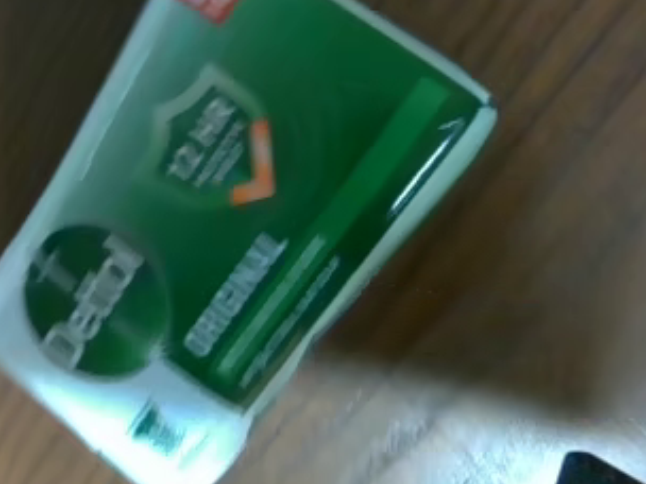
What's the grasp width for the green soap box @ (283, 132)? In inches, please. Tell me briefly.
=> A grasp on the green soap box @ (283, 132) requires a jaw opening of about 2.1in.
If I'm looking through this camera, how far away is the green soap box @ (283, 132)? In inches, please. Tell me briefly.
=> The z-distance from the camera to the green soap box @ (283, 132) is 4.2in.
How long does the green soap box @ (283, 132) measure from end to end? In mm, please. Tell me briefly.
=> The length of the green soap box @ (283, 132) is about 87mm.
